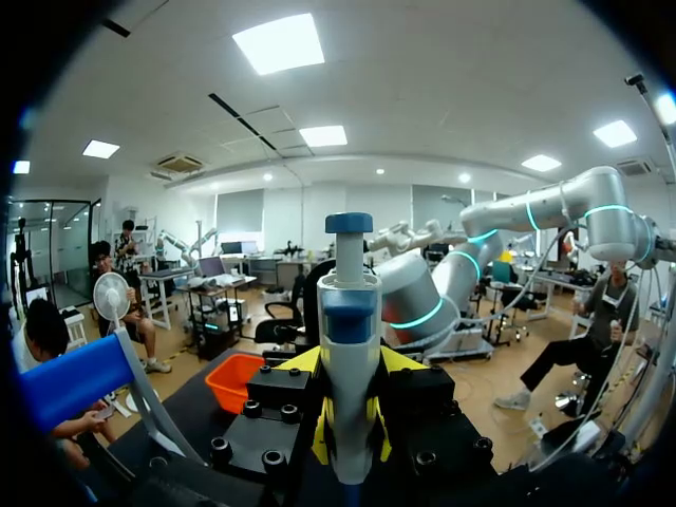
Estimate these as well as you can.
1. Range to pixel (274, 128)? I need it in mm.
Depth: 2406 mm.
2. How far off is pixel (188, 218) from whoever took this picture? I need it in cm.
Close to 466.8 cm.
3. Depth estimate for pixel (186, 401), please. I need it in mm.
I'd estimate 370 mm.
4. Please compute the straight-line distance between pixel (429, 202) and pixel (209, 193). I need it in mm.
Best guess: 5702 mm.
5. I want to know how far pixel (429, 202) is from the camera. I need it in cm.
Around 501.2 cm.
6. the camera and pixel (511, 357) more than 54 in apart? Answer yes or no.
Yes
